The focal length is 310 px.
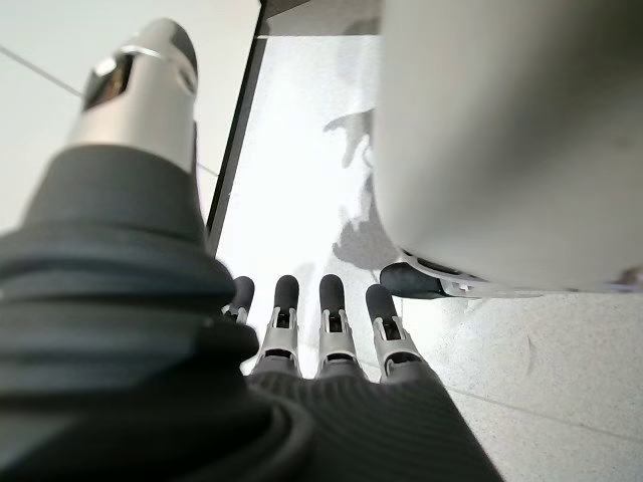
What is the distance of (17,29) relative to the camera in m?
0.328

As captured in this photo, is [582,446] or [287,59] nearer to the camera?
[582,446]

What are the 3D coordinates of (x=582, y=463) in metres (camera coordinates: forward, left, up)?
(0.519, -0.455, -0.390)

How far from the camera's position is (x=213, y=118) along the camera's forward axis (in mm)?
635

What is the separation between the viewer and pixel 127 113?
0.066 metres

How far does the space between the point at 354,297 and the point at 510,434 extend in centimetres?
33.5

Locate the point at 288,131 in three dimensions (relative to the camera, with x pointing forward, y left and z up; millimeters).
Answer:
(746, 26, 215)

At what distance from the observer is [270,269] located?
691 millimetres

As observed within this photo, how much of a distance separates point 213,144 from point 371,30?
0.457m

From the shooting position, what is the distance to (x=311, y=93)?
29.61 inches

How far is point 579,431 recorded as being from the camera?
20.87 inches

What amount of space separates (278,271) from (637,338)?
2.080ft

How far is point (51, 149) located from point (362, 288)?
0.546m

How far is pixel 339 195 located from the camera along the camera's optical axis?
27.43 inches

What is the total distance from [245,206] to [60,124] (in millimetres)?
390

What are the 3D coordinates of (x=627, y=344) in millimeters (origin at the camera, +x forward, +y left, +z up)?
(541, -548, -206)

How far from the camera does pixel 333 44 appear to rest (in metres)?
0.766

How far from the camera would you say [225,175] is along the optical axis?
73.7 cm

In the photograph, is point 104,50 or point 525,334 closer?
point 104,50

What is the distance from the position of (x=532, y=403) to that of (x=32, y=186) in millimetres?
799

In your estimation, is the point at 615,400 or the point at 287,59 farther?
the point at 287,59
